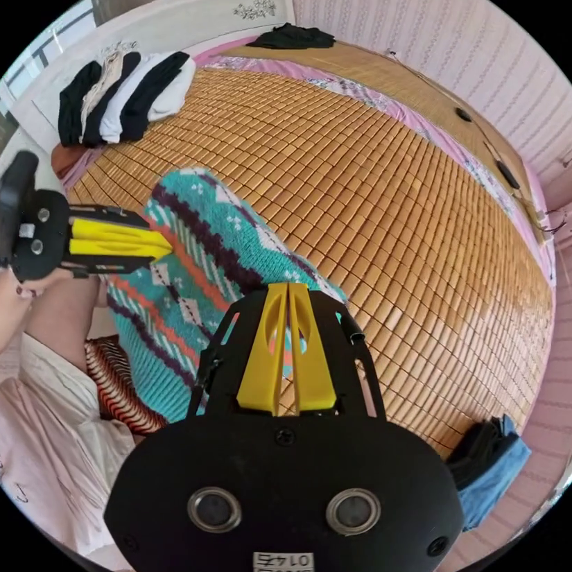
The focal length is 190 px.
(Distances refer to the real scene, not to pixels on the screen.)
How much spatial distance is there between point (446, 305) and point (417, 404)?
0.666 feet

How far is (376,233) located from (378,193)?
101mm

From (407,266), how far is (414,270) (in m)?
0.02

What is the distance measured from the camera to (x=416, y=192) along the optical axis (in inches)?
14.43

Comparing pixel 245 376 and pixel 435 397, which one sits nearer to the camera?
pixel 245 376

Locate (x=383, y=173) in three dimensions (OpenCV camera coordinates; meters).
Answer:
(0.228, -0.262, 0.379)

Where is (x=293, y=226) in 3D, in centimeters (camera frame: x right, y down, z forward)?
(1.4, -11.0, 34.8)

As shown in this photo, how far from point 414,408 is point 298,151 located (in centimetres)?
59.4

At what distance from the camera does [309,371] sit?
6.8 centimetres

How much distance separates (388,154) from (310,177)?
0.23 meters

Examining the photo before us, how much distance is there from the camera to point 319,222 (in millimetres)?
351

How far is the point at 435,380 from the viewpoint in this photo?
0.28m

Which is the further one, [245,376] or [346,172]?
[346,172]

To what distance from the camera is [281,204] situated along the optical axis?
35.8 cm

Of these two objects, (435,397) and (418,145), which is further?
(418,145)

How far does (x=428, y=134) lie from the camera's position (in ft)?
1.39

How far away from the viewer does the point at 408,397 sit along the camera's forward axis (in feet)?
0.92

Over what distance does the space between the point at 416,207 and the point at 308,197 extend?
9.75 inches

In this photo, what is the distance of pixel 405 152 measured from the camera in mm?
396

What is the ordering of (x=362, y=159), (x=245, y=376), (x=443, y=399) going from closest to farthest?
(x=245, y=376), (x=443, y=399), (x=362, y=159)

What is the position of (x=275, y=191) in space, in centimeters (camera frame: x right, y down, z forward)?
(-2.1, -19.1, 36.5)

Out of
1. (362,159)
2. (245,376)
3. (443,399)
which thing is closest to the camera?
(245,376)

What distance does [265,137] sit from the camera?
0.40 meters
